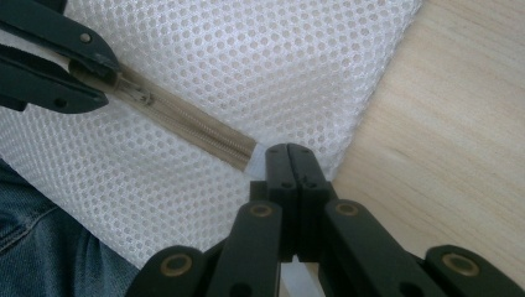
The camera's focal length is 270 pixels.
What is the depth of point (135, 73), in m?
0.127
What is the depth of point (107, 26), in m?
0.127
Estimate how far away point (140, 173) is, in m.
0.131
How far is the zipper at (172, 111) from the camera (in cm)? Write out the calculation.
Actual span ≈ 1.6 cm
Endpoints: (163, 128), (181, 98)
Span in pixels = √((181 - 163)² + (128 - 98)²) = 35 px
Depth = focal length × actual span / span in pixels = 270 × 1.6 / 35 = 12.3 cm
